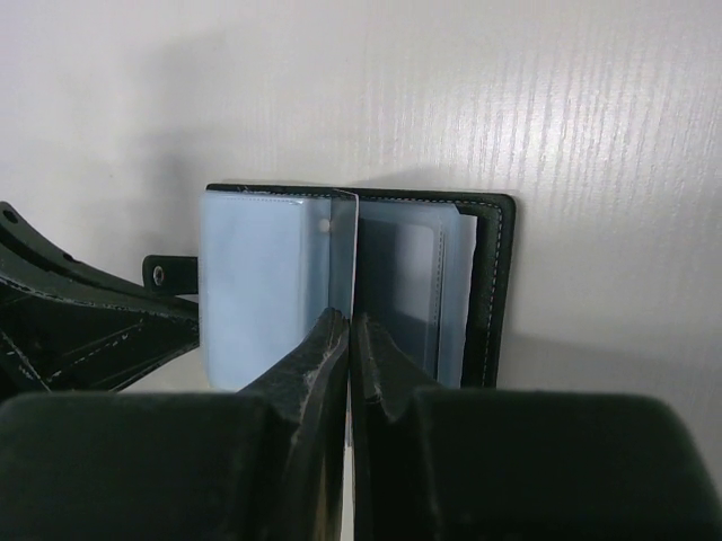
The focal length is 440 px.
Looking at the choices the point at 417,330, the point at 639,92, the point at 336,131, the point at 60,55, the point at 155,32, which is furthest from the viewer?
the point at 60,55

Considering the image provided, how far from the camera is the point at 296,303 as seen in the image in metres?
0.19

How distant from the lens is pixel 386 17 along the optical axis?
0.545 feet

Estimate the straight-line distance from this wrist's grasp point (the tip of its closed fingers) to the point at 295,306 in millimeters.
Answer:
48

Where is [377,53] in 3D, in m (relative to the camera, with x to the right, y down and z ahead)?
(0.007, -0.087, 0.172)

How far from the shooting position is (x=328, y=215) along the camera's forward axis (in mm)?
180

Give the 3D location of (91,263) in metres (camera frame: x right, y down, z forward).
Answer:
(-0.199, -0.010, 0.325)

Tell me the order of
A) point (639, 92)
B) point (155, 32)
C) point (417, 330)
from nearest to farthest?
point (639, 92)
point (417, 330)
point (155, 32)

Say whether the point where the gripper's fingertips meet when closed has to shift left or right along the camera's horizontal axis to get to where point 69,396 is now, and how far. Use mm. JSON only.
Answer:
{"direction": "left", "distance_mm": 20}

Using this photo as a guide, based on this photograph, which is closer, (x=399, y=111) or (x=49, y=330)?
(x=399, y=111)

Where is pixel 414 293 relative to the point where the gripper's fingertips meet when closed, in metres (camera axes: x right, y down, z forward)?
(0.022, -0.012, 0.009)

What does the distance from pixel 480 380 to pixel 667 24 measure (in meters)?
0.12

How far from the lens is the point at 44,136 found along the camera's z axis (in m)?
0.35

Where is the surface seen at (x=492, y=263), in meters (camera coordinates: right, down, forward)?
(0.045, -0.004, 0.148)

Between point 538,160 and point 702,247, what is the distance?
0.173 ft

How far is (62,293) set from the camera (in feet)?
0.64

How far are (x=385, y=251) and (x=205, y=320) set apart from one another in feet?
0.34

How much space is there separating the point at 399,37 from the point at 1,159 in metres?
0.43

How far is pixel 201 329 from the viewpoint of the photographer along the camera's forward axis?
0.22 metres

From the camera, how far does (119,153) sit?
285mm

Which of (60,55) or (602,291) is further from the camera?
(60,55)

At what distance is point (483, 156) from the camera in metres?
0.15

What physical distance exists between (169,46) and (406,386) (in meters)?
0.25

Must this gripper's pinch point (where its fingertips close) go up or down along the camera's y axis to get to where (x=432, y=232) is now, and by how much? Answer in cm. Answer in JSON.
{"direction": "up", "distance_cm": 3.3}

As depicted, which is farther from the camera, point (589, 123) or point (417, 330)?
point (417, 330)

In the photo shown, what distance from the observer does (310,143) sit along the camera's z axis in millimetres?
196

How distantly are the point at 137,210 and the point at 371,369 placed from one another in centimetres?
24.6
